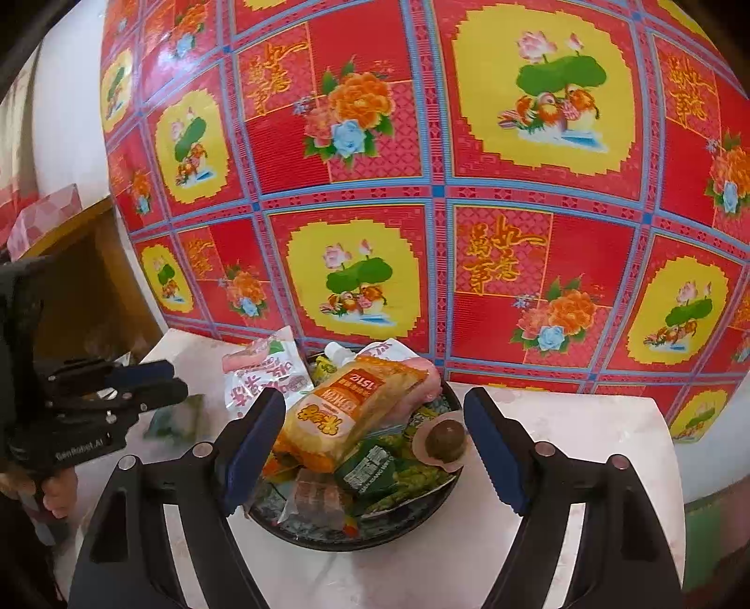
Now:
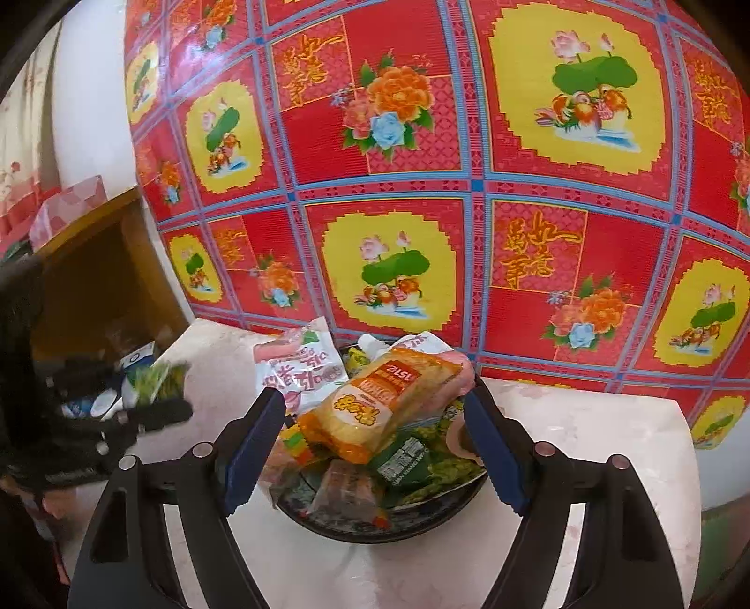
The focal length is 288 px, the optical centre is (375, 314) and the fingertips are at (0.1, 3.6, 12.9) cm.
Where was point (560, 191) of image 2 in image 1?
[524, 194]
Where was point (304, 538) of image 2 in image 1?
[278, 547]
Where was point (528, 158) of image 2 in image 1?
[491, 161]
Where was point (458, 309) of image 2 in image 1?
[423, 316]
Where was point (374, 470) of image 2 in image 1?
[340, 479]
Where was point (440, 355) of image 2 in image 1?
[405, 362]
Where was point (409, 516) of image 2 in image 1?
[378, 524]
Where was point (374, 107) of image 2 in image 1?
[335, 115]
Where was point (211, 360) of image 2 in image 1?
[183, 370]
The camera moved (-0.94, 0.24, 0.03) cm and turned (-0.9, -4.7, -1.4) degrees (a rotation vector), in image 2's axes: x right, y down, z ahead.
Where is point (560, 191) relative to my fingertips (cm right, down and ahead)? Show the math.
In image 1: (524, 194)
Lens distortion: too large to triangulate
Depth ≈ 13.8 cm
Right of the camera ≈ 11.3 cm
Down from the camera ≈ -7.5 cm
From the fingertips = (right, down, depth) − fingertips = (11.3, -7.5, 13.8) − (0.1, 3.6, 12.9) = (11.2, -11.1, 0.9) cm
Would closing now pinch that exact spot? no
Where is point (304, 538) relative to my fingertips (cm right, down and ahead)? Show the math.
In image 1: (278, 547)
Lens distortion: too large to triangulate
Depth ≈ 13.6 cm
Right of the camera ≈ -4.5 cm
Down from the camera ≈ 14.1 cm
From the fingertips = (right, down, depth) − fingertips = (-4.5, 14.1, 13.6) − (0.1, 3.6, 12.9) = (-4.6, 10.5, 0.7) cm
Would closing now pinch that exact spot? no
